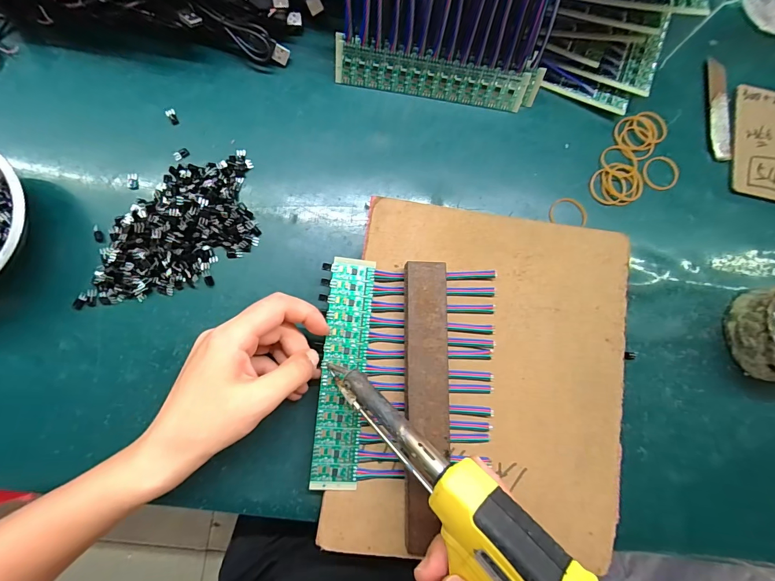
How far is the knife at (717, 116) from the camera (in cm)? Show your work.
Opposite edges: (716, 60), (721, 162)
Physical size across the view ~ 9.8 cm
Size in the image = sqrt((721 - 716)**2 + (162 - 60)**2) = 102 px
Focal length ~ 380 px
Depth = focal length * physical size / size in the image = 380 * 9.8 / 102 = 36.5 cm
